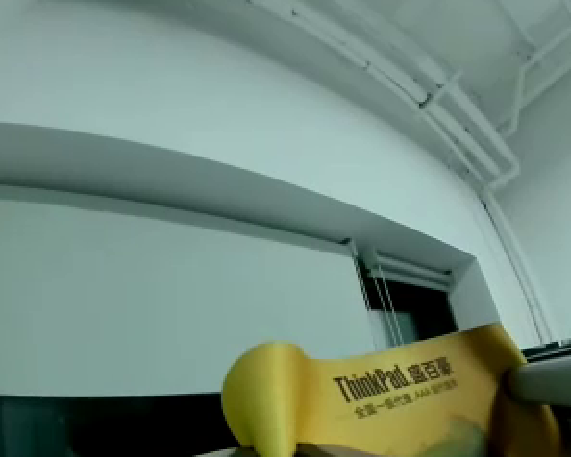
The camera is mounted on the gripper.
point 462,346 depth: 7 inches
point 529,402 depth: 5 inches
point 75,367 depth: 16 inches
